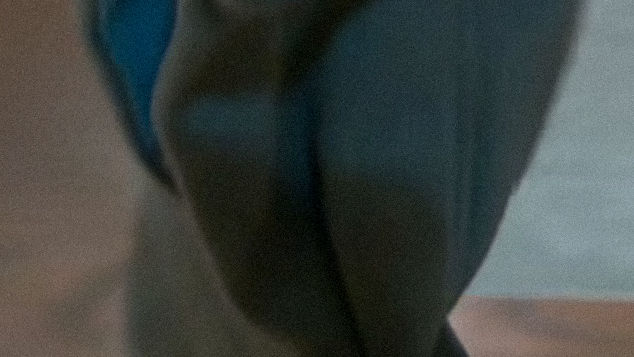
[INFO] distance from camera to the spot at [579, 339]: 34.6 centimeters
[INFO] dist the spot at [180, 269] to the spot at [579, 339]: 20.4 centimeters
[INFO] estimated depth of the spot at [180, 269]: 32.8 centimeters
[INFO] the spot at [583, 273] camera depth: 33.3 centimeters
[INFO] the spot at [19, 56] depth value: 29.2 centimeters
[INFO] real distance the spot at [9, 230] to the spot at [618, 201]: 28.6 centimeters
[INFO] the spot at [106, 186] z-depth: 31.3 centimeters
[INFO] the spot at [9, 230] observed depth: 32.0 centimeters
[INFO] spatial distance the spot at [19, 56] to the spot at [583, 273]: 28.1 centimeters
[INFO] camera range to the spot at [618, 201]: 32.0 centimeters
